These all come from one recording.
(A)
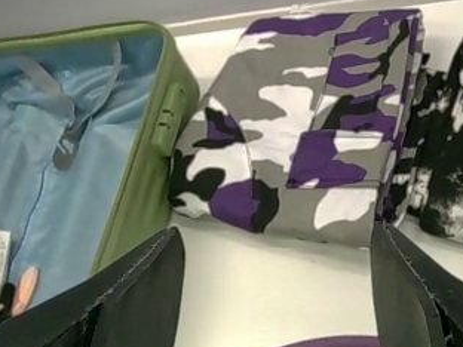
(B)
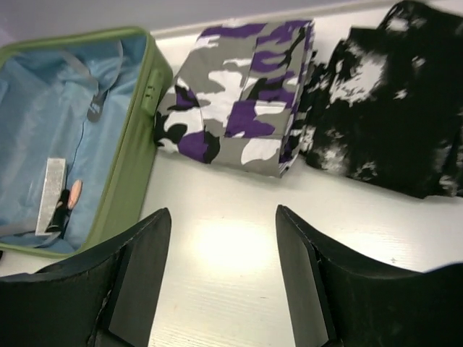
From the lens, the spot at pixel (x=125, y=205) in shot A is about 22.7 inches away.
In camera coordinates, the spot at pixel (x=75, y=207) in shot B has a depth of 21.1 inches.
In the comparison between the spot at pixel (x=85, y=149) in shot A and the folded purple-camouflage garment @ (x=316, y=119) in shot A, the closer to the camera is the folded purple-camouflage garment @ (x=316, y=119) in shot A.
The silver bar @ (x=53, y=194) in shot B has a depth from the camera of 21.6 inches.
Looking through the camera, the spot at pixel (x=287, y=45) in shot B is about 19.0 inches away.
